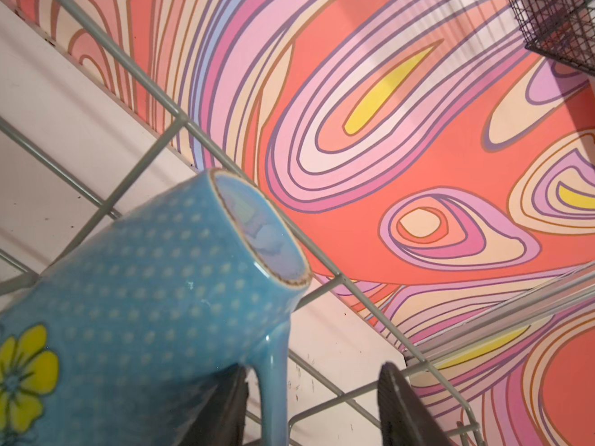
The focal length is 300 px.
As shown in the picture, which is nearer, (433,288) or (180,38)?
(180,38)

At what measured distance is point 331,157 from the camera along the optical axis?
1.400ft

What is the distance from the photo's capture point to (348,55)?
356mm

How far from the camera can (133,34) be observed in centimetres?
34.7

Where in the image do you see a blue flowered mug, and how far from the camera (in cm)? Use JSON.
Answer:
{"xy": [136, 303], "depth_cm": 8.4}

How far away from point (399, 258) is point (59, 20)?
0.55 m

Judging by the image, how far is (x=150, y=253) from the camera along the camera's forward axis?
0.09m

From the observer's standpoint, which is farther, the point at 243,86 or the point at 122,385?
the point at 243,86

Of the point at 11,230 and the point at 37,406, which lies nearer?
the point at 37,406

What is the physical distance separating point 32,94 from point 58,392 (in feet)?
0.98

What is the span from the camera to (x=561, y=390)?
0.46 meters

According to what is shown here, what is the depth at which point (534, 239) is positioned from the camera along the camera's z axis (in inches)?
19.37

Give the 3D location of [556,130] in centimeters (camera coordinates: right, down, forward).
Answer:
(35.3, -11.9, 39.5)

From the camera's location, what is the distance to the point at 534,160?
41.9 cm

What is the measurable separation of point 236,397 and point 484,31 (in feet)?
1.41

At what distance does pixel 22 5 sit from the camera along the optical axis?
332 millimetres

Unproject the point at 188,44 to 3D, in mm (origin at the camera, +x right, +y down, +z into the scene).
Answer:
(-128, -198, 353)

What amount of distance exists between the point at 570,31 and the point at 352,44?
0.23 metres
